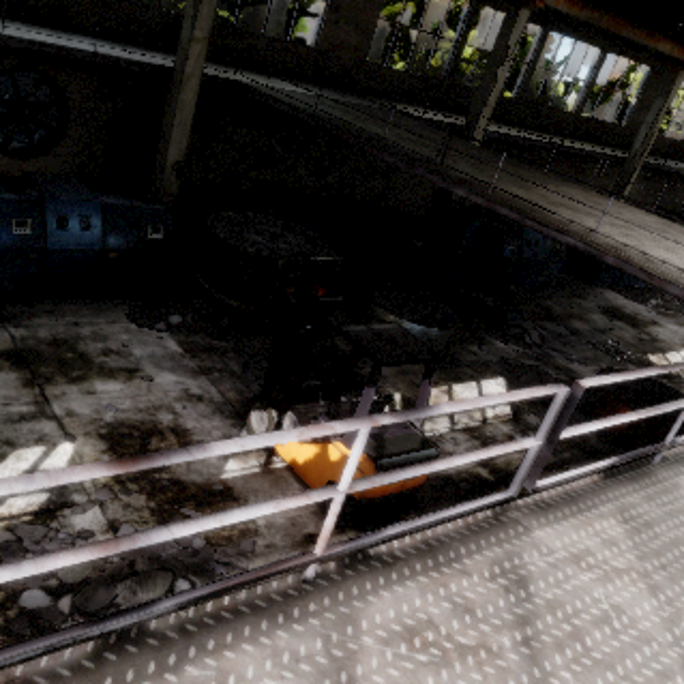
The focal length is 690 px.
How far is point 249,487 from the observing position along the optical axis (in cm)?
922

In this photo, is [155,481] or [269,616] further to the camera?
[155,481]

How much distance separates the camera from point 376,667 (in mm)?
2194

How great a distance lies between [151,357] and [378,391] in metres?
4.21

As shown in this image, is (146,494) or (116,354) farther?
(116,354)

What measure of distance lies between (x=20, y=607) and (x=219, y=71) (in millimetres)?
13330

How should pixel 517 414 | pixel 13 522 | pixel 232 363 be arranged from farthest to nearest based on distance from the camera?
pixel 517 414, pixel 232 363, pixel 13 522

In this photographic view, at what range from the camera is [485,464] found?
11.8 metres

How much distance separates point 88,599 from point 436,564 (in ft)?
16.9

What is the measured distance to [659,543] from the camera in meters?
3.38

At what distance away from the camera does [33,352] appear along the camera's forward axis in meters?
10.4

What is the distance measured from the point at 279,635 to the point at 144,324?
1078 cm

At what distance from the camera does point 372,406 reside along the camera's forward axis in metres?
9.01

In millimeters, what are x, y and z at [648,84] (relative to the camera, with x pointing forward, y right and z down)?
(31108, 13070, -11247)

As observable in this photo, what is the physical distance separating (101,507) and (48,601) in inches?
58.9

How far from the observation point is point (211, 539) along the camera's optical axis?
8148 mm

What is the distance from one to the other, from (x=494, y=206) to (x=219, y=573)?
6.83 metres

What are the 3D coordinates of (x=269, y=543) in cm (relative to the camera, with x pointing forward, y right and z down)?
(842, -94, 244)

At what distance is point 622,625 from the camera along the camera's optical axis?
2.78 metres

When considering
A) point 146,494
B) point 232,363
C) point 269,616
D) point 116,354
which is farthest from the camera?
point 232,363

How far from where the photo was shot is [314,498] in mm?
2157

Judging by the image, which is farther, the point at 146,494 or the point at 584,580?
the point at 146,494

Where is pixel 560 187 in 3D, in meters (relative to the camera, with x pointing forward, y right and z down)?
(14.02, 4.21, -3.08)
